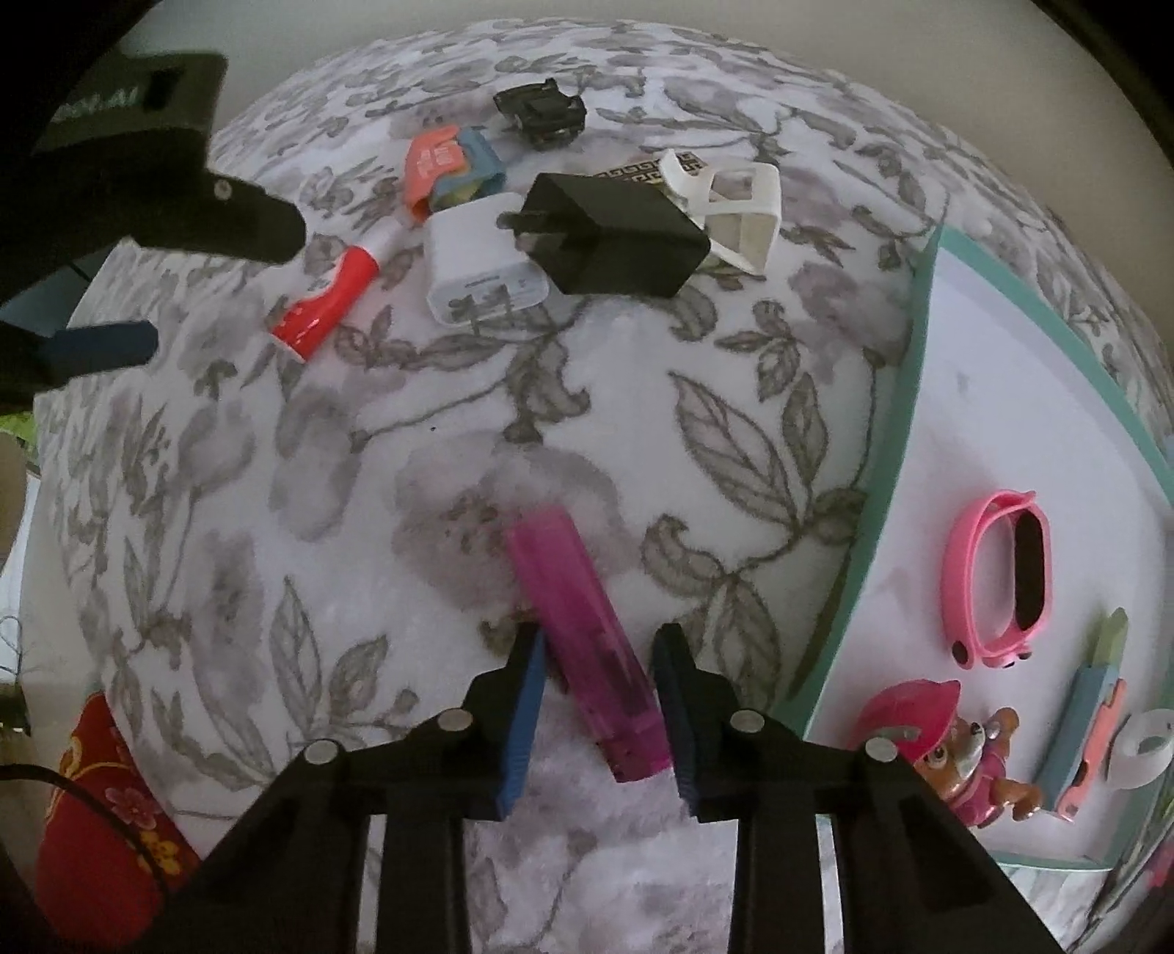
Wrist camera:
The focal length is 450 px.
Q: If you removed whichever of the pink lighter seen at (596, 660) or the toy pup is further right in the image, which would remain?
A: the pink lighter
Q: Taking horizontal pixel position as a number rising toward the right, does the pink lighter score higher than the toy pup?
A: no
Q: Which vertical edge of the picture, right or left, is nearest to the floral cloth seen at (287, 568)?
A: left
